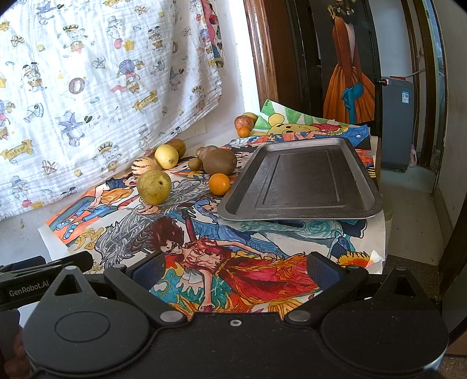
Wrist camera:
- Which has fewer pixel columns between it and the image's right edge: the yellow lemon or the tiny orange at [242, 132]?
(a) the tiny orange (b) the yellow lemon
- (a) the tiny orange
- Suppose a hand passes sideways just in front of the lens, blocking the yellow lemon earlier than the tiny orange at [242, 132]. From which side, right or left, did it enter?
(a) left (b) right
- (a) left
